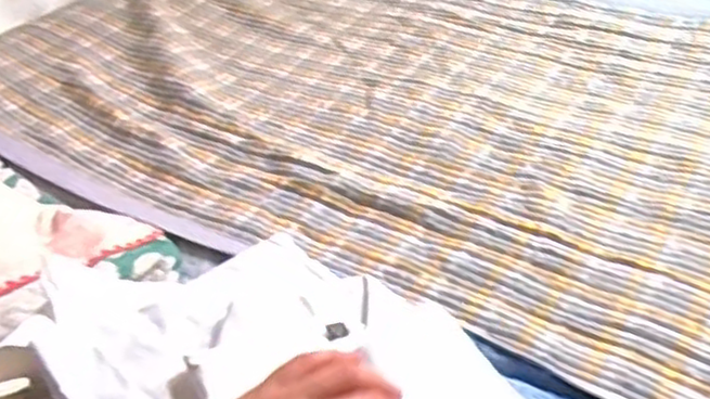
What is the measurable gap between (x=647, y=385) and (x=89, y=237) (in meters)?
0.56

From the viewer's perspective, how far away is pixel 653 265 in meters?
0.83

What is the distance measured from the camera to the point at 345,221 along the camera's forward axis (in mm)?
918

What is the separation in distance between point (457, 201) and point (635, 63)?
1.410 ft

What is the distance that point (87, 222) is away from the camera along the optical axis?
82.7cm

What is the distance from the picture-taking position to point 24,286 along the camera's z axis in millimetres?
721

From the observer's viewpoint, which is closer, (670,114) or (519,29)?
(670,114)

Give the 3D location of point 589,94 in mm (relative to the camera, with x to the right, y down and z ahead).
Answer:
(332, -150, 1100)

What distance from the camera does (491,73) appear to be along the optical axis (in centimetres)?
116.2

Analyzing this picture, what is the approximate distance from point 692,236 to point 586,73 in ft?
1.22

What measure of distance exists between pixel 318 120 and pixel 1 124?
48.7 centimetres

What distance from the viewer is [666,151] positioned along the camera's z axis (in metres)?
0.98

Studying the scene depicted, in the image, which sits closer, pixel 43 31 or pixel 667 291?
pixel 667 291

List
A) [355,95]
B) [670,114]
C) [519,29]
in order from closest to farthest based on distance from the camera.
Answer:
[670,114], [355,95], [519,29]

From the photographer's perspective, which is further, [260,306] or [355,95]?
[355,95]

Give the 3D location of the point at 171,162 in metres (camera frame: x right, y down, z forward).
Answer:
(-0.253, -0.052, 1.053)

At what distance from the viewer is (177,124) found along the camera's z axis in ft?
3.67

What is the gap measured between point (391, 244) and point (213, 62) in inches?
21.64

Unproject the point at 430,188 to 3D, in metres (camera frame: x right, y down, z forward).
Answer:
(0.093, -0.015, 0.952)

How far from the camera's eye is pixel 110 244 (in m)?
0.81

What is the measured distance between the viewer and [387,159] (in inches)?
39.50

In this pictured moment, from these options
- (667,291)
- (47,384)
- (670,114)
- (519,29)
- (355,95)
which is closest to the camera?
(47,384)

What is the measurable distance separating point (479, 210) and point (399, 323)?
0.32m
